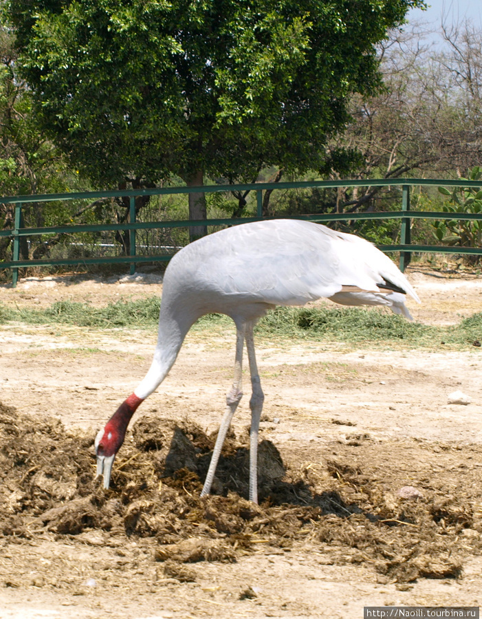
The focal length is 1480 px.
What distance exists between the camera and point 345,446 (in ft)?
34.3

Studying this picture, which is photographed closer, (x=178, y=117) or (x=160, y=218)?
(x=178, y=117)

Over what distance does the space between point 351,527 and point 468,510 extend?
34.1 inches

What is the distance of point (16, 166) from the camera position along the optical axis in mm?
27797

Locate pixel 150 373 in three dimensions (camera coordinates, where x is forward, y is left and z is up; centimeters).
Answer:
(870, 53, -38)

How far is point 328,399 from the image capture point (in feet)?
41.6

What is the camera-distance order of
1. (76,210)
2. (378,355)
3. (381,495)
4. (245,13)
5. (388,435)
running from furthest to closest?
(76,210), (245,13), (378,355), (388,435), (381,495)

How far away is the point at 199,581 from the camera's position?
6656mm

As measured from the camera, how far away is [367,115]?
129ft

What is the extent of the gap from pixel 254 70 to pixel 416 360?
973cm

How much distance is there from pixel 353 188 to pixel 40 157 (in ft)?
37.6

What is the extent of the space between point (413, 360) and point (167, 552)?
8.55m

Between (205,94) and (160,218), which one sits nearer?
(205,94)

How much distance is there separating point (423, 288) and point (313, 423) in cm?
1276

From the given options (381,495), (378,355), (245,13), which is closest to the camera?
(381,495)

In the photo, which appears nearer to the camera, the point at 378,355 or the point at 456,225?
the point at 378,355

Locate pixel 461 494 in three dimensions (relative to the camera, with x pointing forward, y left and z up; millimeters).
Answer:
(8906, -1327, -1114)

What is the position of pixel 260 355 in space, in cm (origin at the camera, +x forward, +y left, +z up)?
(1581, -21, -50)

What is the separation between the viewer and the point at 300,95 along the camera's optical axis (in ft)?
89.7

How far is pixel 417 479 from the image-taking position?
9359mm

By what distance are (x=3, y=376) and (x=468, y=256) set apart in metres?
15.4

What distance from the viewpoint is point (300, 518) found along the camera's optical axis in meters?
8.27

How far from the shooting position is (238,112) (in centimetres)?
2455
